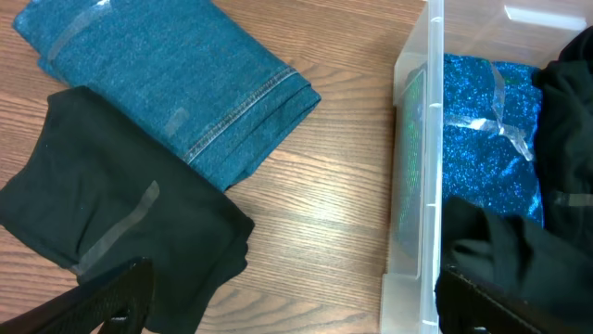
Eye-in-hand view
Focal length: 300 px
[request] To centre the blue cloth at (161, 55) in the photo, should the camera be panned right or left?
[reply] left
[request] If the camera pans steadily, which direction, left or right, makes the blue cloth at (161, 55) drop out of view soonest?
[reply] right
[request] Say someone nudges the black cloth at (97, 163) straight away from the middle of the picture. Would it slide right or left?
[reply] left
